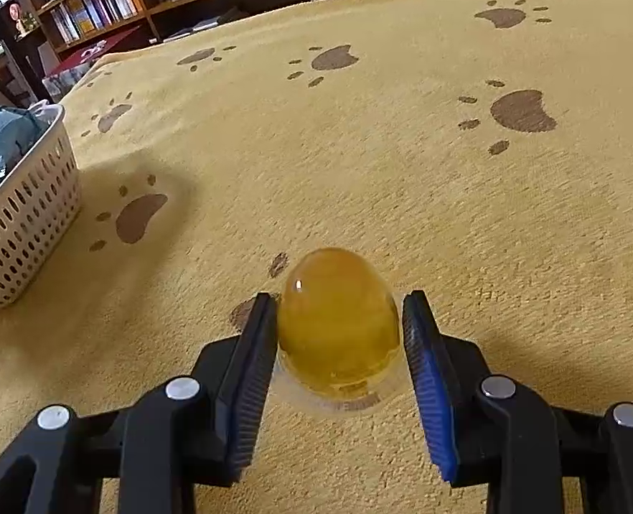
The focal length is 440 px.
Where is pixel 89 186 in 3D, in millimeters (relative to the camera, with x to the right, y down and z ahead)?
(-182, -50, 316)

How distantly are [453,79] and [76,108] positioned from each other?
0.396 m

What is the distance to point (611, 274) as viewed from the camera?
5.86 inches

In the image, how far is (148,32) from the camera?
5.570ft

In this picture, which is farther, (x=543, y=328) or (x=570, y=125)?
(x=570, y=125)

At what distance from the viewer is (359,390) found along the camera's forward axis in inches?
4.40

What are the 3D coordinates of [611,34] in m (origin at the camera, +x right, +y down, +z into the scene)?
(0.219, -0.157, 0.242)

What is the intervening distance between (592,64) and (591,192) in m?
0.124

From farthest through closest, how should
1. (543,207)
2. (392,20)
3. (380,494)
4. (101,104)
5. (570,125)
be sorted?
(101,104) → (392,20) → (570,125) → (543,207) → (380,494)

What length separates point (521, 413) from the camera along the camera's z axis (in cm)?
6.9

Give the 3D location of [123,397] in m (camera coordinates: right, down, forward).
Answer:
(-0.091, 0.068, 0.188)

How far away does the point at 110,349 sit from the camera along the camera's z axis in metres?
0.208

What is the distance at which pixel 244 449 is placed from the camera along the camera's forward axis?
7.6 cm

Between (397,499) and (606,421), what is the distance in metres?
0.087

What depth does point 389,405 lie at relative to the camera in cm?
15.2

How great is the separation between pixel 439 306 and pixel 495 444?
105mm

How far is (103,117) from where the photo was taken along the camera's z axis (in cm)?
38.8

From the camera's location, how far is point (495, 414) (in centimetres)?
7.1

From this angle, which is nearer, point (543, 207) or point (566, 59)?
point (543, 207)

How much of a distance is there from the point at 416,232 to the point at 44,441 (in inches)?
6.63

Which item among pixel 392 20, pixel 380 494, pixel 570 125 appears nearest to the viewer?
pixel 380 494

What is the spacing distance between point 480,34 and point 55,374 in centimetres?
36.7

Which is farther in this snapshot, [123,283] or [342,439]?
[123,283]
